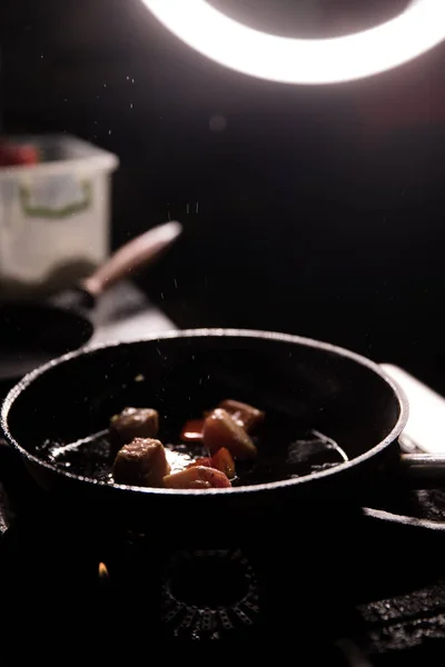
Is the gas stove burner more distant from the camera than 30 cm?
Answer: yes
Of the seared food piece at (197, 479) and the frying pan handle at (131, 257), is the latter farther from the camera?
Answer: yes
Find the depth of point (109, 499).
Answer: about 66.1 cm
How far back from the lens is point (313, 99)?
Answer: about 134.2 cm
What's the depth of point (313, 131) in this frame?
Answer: about 136.8 cm
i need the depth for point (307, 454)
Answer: about 85.7 cm
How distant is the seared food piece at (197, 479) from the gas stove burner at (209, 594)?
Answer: about 8.5 cm
